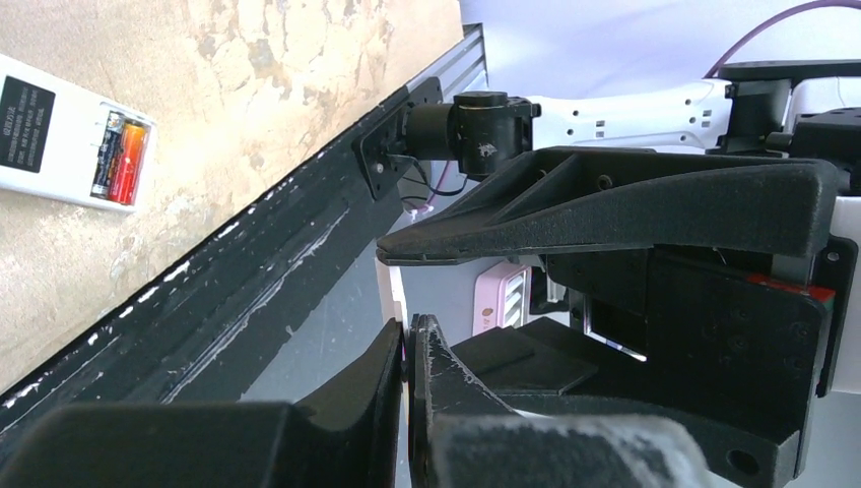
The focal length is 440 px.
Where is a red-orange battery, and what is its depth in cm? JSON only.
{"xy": [124, 185], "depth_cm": 22.8}
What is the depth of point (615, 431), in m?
0.03
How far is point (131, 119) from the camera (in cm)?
22.6
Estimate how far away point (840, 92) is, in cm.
35.2
